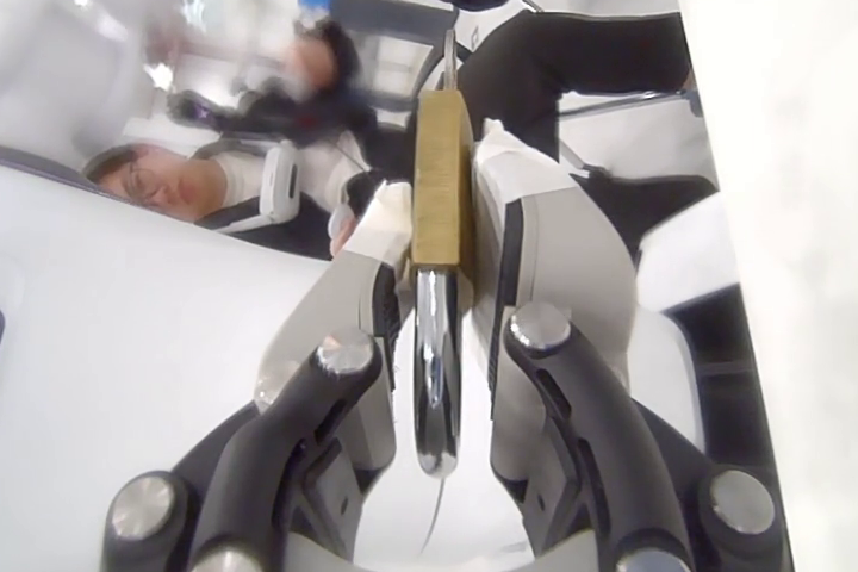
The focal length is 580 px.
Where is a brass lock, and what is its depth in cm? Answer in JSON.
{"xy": [440, 163], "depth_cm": 10.8}
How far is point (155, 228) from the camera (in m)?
0.360
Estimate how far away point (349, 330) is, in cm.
8.8
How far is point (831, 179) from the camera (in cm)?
27.1
